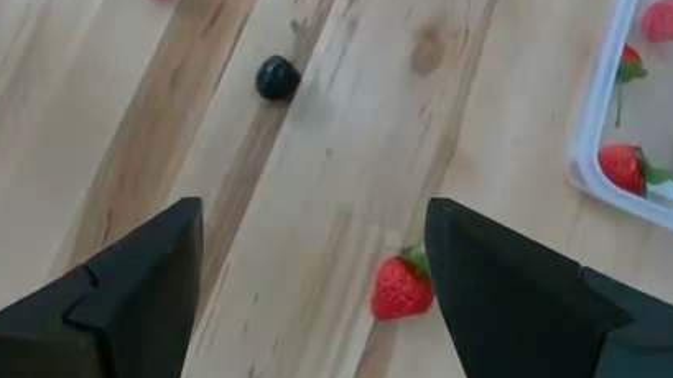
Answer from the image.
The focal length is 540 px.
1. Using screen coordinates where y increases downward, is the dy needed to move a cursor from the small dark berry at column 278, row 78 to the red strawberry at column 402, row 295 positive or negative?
positive
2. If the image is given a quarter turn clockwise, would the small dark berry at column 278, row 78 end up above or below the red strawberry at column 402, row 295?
above
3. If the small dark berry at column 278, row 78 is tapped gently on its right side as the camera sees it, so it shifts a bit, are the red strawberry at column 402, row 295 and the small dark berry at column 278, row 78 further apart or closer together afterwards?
further apart
